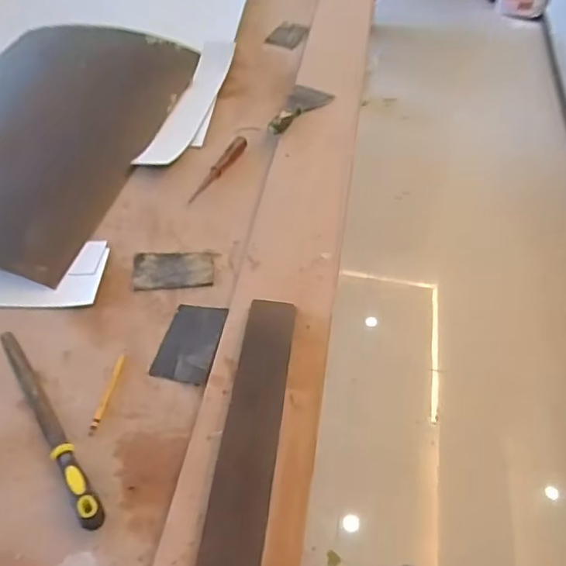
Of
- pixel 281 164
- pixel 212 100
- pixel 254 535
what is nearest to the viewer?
pixel 254 535

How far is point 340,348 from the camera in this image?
182.9 centimetres

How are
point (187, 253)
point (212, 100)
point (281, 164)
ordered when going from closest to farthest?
point (187, 253) < point (281, 164) < point (212, 100)

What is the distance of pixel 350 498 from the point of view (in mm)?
1698

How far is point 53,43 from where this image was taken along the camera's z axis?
1.16 metres

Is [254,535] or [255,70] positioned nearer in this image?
[254,535]

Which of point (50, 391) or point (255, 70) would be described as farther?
point (255, 70)

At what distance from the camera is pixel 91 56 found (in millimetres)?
1194

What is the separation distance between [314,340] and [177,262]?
9.92 inches

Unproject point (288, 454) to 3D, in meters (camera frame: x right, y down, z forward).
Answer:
(0.006, 0.193, 0.628)

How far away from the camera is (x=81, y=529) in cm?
57.7

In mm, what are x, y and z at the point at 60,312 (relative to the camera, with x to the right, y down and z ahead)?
(-310, 41, 775)

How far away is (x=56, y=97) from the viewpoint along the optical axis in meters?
1.12

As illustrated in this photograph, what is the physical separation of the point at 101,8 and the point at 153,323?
1111 mm

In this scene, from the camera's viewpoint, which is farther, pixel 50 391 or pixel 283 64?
pixel 283 64

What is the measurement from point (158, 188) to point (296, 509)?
1.970 ft

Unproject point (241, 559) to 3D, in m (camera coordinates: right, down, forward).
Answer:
(-0.040, 0.269, 0.542)

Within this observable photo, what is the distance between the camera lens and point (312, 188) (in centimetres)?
97.3

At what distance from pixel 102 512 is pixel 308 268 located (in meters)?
0.44

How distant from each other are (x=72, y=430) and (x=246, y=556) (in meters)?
0.26

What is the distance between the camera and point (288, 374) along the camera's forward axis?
0.69 metres

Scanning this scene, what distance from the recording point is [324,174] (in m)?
1.00

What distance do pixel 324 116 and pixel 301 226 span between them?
324 mm
